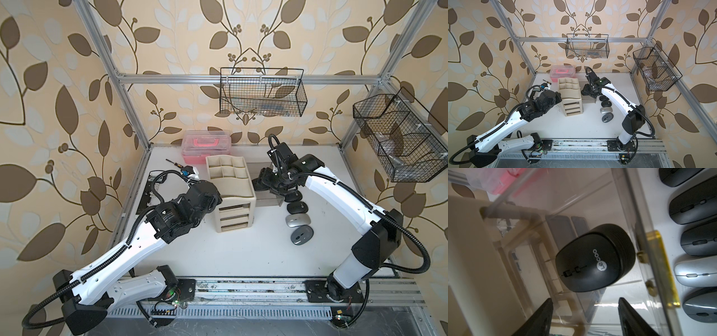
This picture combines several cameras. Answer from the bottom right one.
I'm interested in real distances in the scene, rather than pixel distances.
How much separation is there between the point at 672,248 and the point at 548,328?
0.267 meters

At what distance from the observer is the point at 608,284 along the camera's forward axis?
0.331 ft

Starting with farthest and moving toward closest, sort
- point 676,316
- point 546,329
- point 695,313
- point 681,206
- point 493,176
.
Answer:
point 493,176 → point 676,316 → point 695,313 → point 681,206 → point 546,329

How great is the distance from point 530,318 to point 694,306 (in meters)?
0.305

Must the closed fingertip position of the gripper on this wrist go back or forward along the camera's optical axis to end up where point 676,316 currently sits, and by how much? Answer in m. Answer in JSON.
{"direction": "forward", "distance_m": 0.131}

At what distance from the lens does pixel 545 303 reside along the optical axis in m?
0.086

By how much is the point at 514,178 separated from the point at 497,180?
5.0cm

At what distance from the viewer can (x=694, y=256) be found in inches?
7.52

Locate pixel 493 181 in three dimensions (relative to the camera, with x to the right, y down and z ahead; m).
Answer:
(-0.280, -0.199, 0.289)

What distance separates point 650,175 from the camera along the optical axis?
19.8cm

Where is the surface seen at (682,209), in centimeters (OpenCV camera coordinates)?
(18.4, -7.1, 17.5)

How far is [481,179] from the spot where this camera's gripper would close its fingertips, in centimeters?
43.6

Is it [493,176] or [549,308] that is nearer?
[549,308]

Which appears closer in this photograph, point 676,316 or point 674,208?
point 674,208

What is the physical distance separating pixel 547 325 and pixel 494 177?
15.86 inches

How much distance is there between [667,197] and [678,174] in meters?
0.037

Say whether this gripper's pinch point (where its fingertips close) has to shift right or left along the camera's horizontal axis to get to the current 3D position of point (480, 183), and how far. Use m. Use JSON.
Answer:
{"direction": "left", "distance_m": 0.317}

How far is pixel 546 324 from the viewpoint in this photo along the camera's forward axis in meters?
0.087

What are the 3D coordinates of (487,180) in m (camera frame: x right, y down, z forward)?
(-0.292, -0.198, 0.285)

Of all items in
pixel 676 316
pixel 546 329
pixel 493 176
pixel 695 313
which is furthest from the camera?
pixel 493 176

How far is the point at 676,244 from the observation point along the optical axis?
0.663 feet

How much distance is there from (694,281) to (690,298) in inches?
1.57

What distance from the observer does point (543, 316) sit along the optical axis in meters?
0.080

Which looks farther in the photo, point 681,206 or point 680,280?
point 680,280

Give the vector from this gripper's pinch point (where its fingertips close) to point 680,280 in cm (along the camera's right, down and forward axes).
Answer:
(20.6, 0.9, 10.6)

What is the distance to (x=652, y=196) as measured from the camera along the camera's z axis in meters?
0.203

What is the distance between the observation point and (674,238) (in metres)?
0.201
